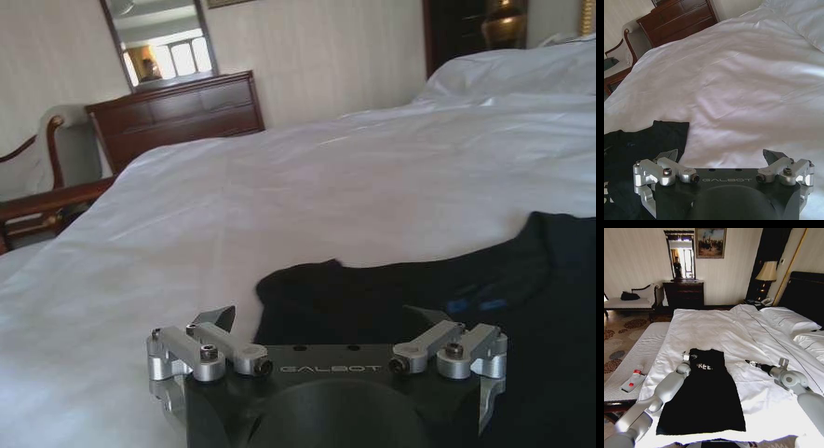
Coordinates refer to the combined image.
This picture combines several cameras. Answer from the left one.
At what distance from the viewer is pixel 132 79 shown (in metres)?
2.776

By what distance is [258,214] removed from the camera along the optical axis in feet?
1.475

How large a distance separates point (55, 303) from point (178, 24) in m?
2.958

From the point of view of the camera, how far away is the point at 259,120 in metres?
2.678

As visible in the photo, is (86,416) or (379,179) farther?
(379,179)

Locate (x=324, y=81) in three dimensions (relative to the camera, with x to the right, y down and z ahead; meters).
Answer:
(0.208, -1.257, 3.115)

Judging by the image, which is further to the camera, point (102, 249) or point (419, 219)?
point (102, 249)

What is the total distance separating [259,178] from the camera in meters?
0.609

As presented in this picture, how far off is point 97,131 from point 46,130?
0.342 m

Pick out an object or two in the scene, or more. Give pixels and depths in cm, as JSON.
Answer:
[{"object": "black shirt", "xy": [419, 280], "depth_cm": 26.6}]

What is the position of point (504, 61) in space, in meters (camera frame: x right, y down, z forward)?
(0.588, -0.483, 1.051)

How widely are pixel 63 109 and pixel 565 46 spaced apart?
2514mm

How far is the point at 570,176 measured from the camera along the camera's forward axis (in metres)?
0.392

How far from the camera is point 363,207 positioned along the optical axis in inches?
16.25

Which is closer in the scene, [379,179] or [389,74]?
[379,179]

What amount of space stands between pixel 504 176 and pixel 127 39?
119.44 inches

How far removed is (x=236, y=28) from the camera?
285.6cm

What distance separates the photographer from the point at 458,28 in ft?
9.831
